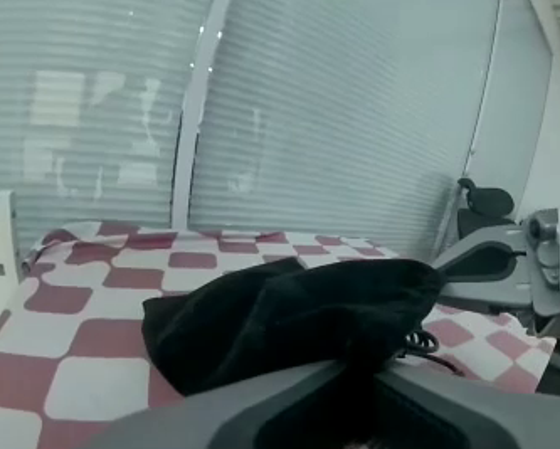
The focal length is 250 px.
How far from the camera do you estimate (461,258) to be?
0.20 meters

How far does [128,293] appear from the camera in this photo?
0.33 metres

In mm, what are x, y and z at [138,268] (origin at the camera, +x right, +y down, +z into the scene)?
(-229, 67, 401)

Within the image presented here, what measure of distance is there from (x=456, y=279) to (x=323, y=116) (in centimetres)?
55.8

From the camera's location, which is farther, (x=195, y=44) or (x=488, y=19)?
(x=488, y=19)

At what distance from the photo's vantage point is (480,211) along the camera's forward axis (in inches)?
31.90

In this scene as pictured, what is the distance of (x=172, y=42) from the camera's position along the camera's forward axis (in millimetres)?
461

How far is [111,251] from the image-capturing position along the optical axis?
0.43 meters

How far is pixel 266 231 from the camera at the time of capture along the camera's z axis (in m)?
0.68

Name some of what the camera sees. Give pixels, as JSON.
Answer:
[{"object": "bag", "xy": [288, 316]}]

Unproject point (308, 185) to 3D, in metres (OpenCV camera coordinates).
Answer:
(0.075, -0.105, 0.684)

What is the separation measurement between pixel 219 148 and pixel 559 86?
2.39 metres

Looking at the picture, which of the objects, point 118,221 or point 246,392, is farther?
point 118,221

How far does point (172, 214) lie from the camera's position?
55.7 centimetres

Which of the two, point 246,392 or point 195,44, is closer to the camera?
point 246,392

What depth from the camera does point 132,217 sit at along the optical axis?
54.5cm

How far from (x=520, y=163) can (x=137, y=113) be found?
196.1 centimetres

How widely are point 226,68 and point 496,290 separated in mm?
616
